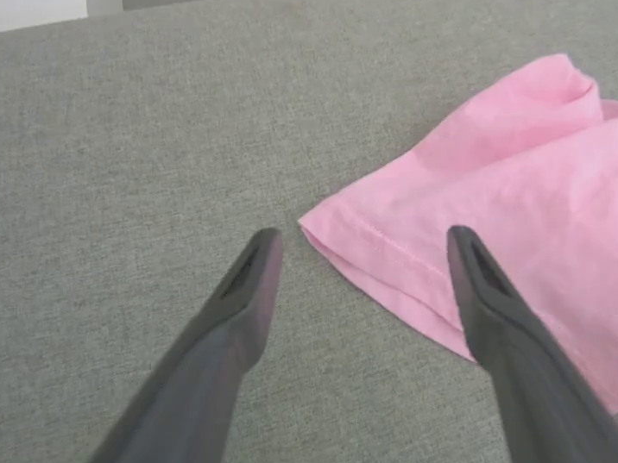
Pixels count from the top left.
[request] So how far away from us is the surface at (230, 1) in this picture? [metres]
[reply] 0.247 m
[request] Estimate depth: the surface at (176, 298). [metres]
[reply] 0.183 m
[request] Camera distance of the garment located at (577, 225)? [metres]
[reply] 0.157 m
[request] Which would the camera see as farther away: the surface at (116, 96) or the surface at (293, 329)?
[reply] the surface at (116, 96)
[request] Please report the distance between the lens and the surface at (364, 140). [metres]
[reply] 0.212 m
[request] At what distance from the camera does the surface at (236, 117) appear? [metres]
[reply] 0.213 m
[request] Please report the distance between the lens and the surface at (388, 69). [metres]
[reply] 0.229 m
